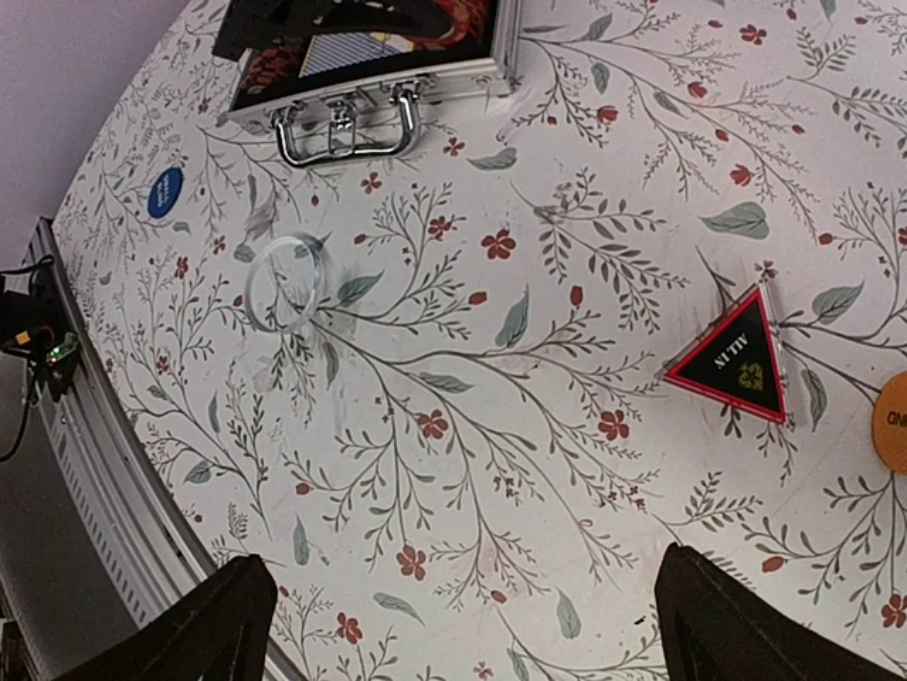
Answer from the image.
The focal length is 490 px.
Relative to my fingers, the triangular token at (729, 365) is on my right.
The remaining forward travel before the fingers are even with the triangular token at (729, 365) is 10.3 cm.
